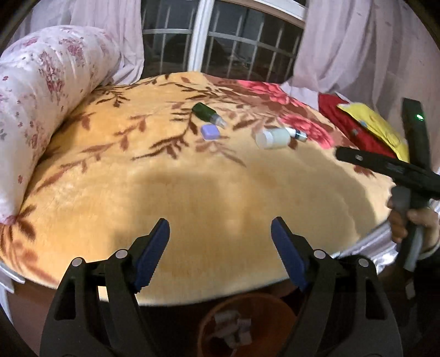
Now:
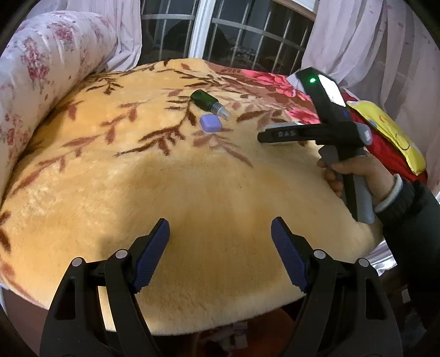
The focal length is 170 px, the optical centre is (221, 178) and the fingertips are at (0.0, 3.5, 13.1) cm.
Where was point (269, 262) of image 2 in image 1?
[264, 247]
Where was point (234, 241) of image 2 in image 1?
[232, 232]
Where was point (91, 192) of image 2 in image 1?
[114, 188]
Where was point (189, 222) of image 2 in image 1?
[193, 216]
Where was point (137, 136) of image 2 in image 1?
[148, 144]
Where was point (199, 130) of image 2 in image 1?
[200, 138]
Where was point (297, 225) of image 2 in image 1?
[290, 217]
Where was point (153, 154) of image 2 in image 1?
[163, 158]
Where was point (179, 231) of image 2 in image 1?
[184, 224]
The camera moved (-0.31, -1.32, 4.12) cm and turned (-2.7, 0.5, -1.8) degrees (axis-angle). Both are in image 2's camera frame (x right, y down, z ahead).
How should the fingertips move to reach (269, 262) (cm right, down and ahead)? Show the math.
Same point in image 1: (264, 247)
Lens distortion: too large to triangulate
Depth ≈ 11.8 cm
Right of the camera ≈ 3.8 cm
Down from the camera ≈ 6.6 cm
Offset = (right, down, depth) - fingertips = (3.8, 6.6, 11.8) - (0.0, 3.5, 13.1) = (3.8, 3.1, -1.3) cm
Is that point where the fingertips would close? no
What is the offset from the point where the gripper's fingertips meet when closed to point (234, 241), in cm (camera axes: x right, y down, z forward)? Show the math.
Same point in image 1: (232, 232)
Lens distortion: too large to triangulate
Depth ≈ 12.5 cm
Right of the camera ≈ 1.0 cm
Down from the camera ≈ 4.9 cm
Offset = (right, down, depth) - fingertips = (1.0, 4.9, 12.5) - (0.0, 3.5, 13.1) = (1.0, 1.4, -0.6) cm
Is that point where the fingertips would close? maybe
